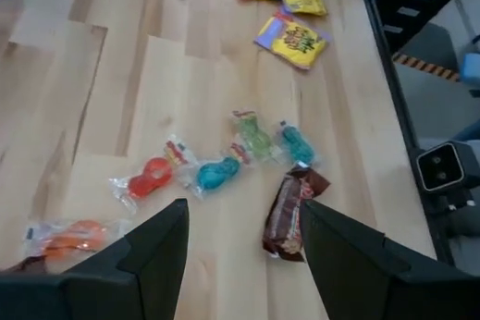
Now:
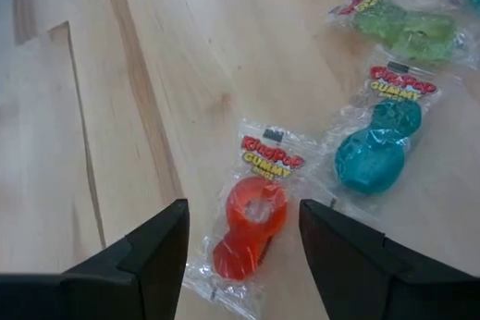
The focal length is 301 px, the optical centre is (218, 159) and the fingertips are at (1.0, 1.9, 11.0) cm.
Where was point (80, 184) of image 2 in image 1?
[74, 120]
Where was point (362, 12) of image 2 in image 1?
[243, 119]
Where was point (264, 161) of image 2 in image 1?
[171, 154]
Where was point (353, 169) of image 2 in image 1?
[203, 176]
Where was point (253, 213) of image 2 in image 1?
[155, 173]
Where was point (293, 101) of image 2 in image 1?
[197, 137]
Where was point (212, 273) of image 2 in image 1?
[124, 188]
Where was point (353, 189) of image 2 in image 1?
[200, 184]
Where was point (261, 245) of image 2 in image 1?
[152, 187]
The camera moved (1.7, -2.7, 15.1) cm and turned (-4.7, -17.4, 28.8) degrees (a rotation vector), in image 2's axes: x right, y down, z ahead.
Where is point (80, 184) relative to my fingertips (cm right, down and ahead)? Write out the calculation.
In image 1: (74, 120)
Lens distortion: small
Without the rotation = (74, 120) rotated by (4.7, 17.4, -28.8) degrees = (165, 147)
Parallax in x = 165 - 80 = 85 px
Pixels from centre = 165 - 218 = -53 px
Depth = (focal length * move right - pixels from centre * move ahead) / parallax = (301 * 1.7 - (-53) * 15.1) / 85 = (511.7 - (-800.3)) / 85 = 1312 / 85 = 15.4 cm
Right of the camera = (x - centre x) * depth / focal length = (80 - 218) * 15.4 / 301 = -7.1 cm
Down from the camera = (y - centre y) * depth / focal length = (184 - 159) * 15.4 / 301 = 1.3 cm
From the fingertips = (right, down, depth) - fingertips = (-7.1, 1.3, 15.4) - (1.0, 1.9, 11.0) = (-8.1, -0.6, 4.4) cm
Between the fingers? no
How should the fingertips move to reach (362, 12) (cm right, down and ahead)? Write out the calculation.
In image 1: (243, 119)
Lens distortion: small
Without the rotation = (243, 119) rotated by (4.7, 17.4, -28.8) degrees = (306, 60)
Parallax in x = 306 - 362 = -56 px
Pixels from centre = 306 - 218 = 88 px
Depth = (focal length * move right - pixels from centre * move ahead) / parallax = (301 * 1.7 - 88 * 15.1) / (-56) = (511.7 - 1328.8) / (-56) = -817.1 / (-56) = 14.6 cm
Right of the camera = (x - centre x) * depth / focal length = (362 - 218) * 14.6 / 301 = 7.0 cm
Down from the camera = (y - centre y) * depth / focal length = (12 - 159) * 14.6 / 301 = -7.1 cm
From the fingertips = (right, down, depth) - fingertips = (7.0, -7.1, 14.6) - (1.0, 1.9, 11.0) = (6.0, -9.0, 3.6) cm
Between the fingers? no
